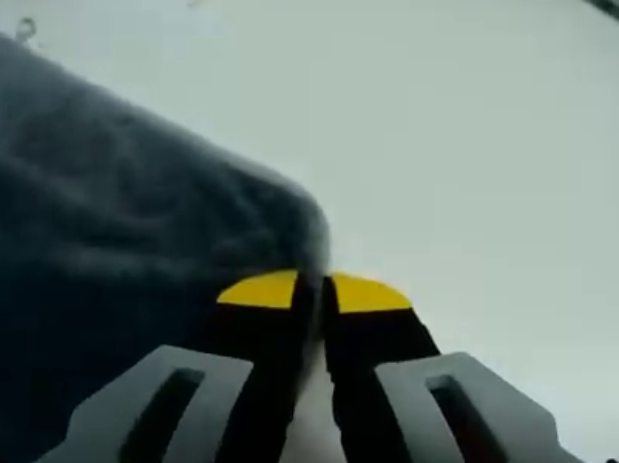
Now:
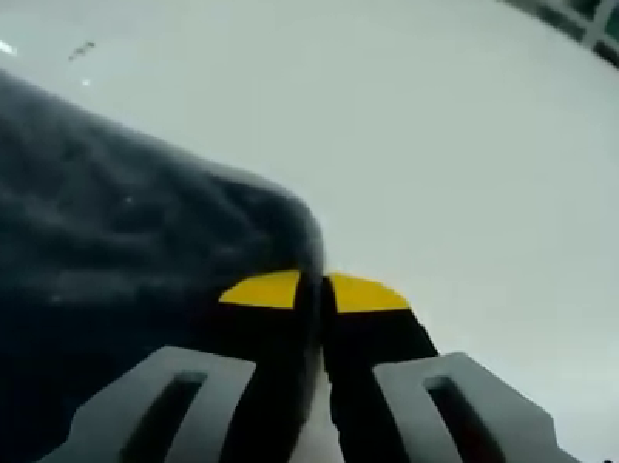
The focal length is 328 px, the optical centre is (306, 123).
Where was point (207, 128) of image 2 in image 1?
[303, 60]
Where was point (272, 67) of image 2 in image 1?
[350, 22]
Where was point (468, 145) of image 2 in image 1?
[507, 88]
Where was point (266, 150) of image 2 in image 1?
[349, 75]
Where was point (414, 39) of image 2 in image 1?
[465, 9]
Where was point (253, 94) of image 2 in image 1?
[337, 40]
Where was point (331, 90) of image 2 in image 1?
[397, 40]
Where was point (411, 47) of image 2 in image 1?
[462, 14]
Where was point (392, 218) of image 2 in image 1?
[445, 126]
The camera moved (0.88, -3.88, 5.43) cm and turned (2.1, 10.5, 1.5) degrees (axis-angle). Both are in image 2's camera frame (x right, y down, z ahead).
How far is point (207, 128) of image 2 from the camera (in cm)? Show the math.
Same point in image 1: (303, 60)
Lens distortion: small
Corrected for the turn = (303, 60) rotated by (-2.1, -10.5, -1.5) degrees = (241, 72)
Shift in y = 72 - 128 = -56 px
Pixels from centre = 72 - 123 = -51 px
Depth = (focal length · move down - pixels from centre · move ahead) / shift = (328 · (-3.88) - (-51) · 5.43) / (-56) = (-1272.64 - (-276.93)) / (-56) = -995.71 / (-56) = 17.8 cm
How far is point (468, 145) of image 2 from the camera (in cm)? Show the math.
Same point in image 1: (507, 88)
Lens distortion: too large to triangulate
Depth by eye ≈ 20.2 cm
